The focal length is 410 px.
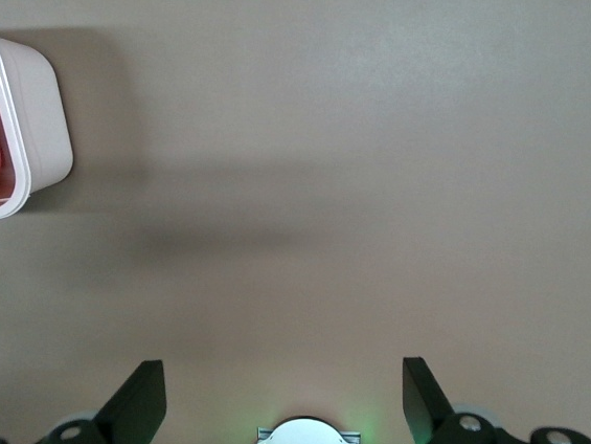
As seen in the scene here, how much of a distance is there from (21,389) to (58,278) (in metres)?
0.256

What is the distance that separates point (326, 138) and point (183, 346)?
1.411 feet

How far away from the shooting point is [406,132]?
56.7 centimetres

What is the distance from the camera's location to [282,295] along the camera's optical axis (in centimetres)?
66.1

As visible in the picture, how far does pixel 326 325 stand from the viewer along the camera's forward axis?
66.9 cm

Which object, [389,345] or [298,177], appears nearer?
[298,177]

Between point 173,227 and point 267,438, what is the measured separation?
428 millimetres

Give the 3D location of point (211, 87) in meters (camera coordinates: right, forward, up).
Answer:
(-0.119, 0.577, 0.191)

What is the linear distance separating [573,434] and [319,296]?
568mm

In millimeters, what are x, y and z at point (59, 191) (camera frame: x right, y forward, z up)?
(-372, 647, 49)

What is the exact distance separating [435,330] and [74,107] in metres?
0.656

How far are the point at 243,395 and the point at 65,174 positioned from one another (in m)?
0.469

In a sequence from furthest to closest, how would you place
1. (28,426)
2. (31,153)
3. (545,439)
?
1. (28,426)
2. (31,153)
3. (545,439)

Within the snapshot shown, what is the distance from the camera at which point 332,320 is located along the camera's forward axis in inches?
26.22

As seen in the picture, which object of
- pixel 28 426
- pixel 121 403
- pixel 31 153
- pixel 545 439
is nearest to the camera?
pixel 545 439

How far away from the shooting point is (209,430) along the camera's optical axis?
2.486 ft

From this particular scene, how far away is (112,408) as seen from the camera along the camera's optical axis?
117mm

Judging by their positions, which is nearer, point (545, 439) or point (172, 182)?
point (545, 439)

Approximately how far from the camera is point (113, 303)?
0.697 meters

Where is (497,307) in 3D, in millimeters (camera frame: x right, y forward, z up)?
(321, 629, -136)

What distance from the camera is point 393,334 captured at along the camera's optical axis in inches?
26.05

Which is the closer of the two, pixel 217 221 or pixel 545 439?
pixel 545 439

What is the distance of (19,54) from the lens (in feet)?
1.673
